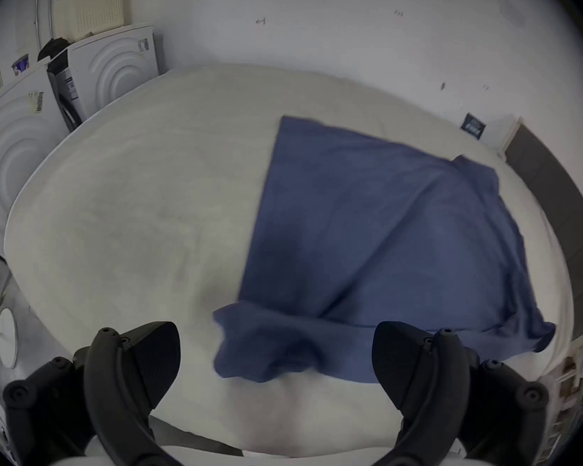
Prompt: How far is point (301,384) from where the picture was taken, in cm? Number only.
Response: 14.7

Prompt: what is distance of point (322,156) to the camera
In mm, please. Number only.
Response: 320

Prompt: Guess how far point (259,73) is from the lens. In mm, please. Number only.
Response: 624

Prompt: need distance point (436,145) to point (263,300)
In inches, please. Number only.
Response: 25.2

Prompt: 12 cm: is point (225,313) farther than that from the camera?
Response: yep

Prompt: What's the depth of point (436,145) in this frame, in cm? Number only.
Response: 47.3

